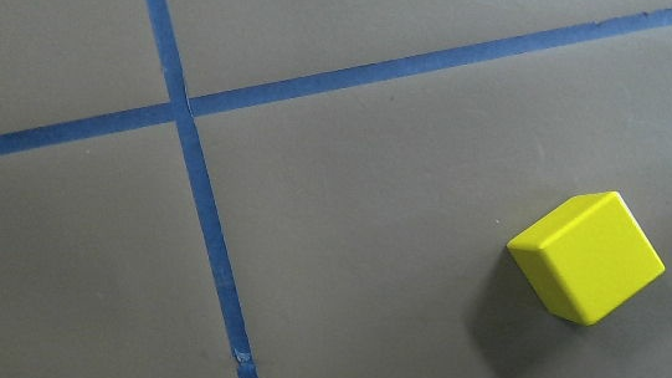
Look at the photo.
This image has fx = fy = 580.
Query: 100 millimetres of clearance, enough for the yellow block? Answer in JSON.
Result: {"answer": true}
Query: From this vantage point, how far off is the yellow block? Give it in mm. A rough figure will do. Answer in JSON.
Result: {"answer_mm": 281}
